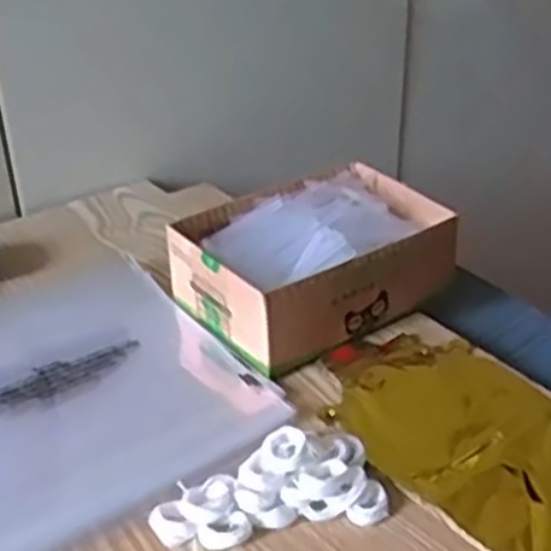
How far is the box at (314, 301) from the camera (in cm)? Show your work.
Edges: (188, 312), (455, 213)
True size ≈ 21.4 cm
Size in pixels = √((455 - 188)² + (312 - 213)²) = 285 px
Focal length ≈ 880 px
Distance from the camera = focal length × true size / size in pixels = 880 × 21.4 / 285 = 66.1 cm
